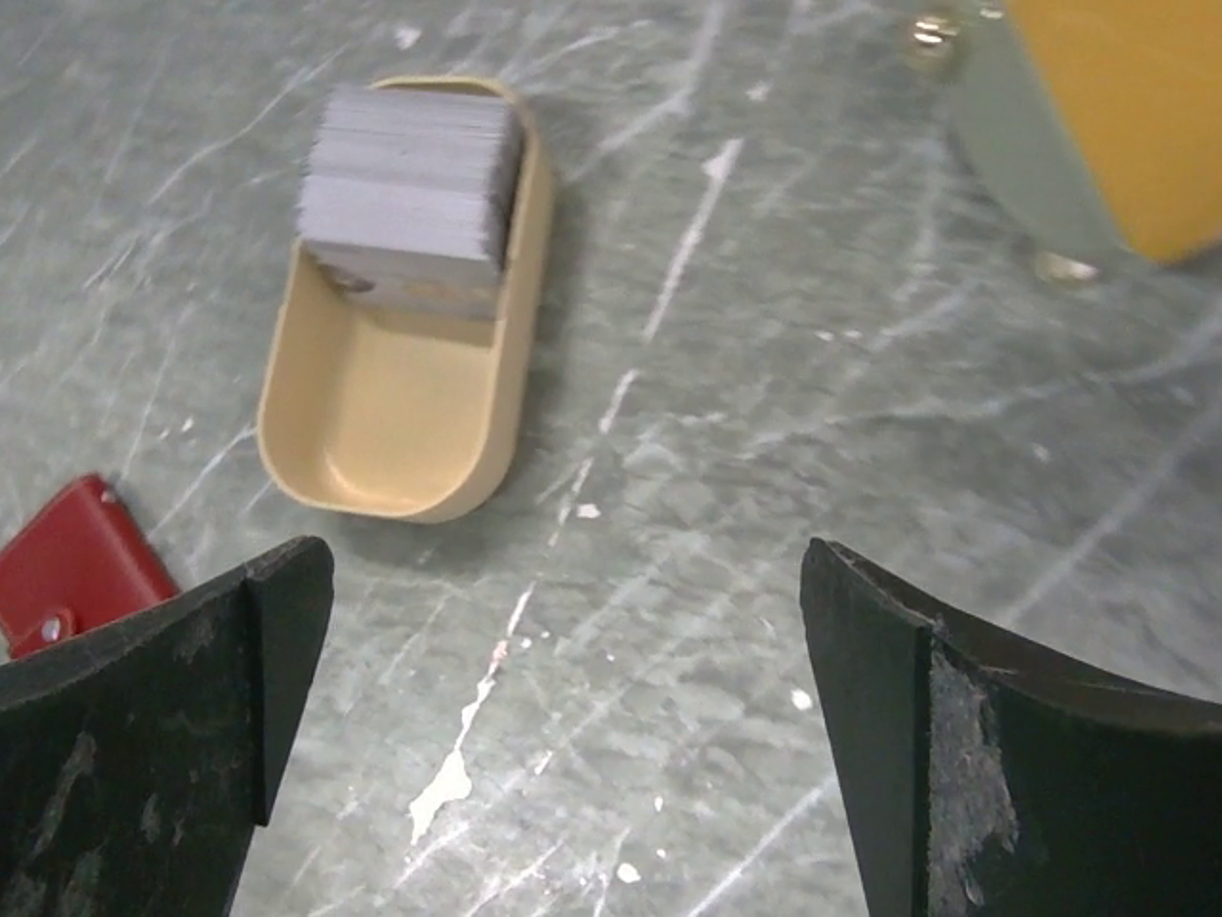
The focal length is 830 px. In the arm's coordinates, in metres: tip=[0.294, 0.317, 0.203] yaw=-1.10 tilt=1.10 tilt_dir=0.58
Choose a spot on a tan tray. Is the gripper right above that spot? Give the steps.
Tan tray: at (392, 396)
Spot straight below the gripper: (690, 603)
Offset right in the image ≈ -0.132 m
Offset up in the image ≈ 0.093 m
Image right, in the arm's axes = (cos(yaw), sin(yaw)) = (cos(-1.10), sin(-1.10)) = (0.454, -0.891)
Image up, in the arm's axes = (-sin(yaw), cos(yaw)) = (0.891, 0.454)
Move = offset right * image right + offset up * image up = -0.132 * (0.454, -0.891) + 0.093 * (0.891, 0.454) = (0.023, 0.160) m
Goal = tip + move = (0.294, 0.317) + (0.023, 0.160) = (0.317, 0.477) m
Distance to move = sqrt(0.023^2 + 0.160^2) = 0.162 m
Lined up (within 0.02 m)? 0.162 >= 0.02, so no
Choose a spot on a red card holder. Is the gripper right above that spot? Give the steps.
Red card holder: at (77, 574)
Spot straight below the gripper: (690, 603)
Offset right in the image ≈ -0.282 m
Offset up in the image ≈ 0.015 m
Image right, in the arm's axes = (cos(yaw), sin(yaw)) = (cos(-1.10), sin(-1.10)) = (0.454, -0.891)
Image up, in the arm's axes = (-sin(yaw), cos(yaw)) = (0.891, 0.454)
Move = offset right * image right + offset up * image up = -0.282 * (0.454, -0.891) + 0.015 * (0.891, 0.454) = (-0.115, 0.258) m
Goal = tip + move = (0.294, 0.317) + (-0.115, 0.258) = (0.179, 0.575) m
Distance to move = sqrt((-0.115)^2 + 0.258^2) = 0.282 m
Lined up (within 0.02 m)? 0.282 >= 0.02, so no
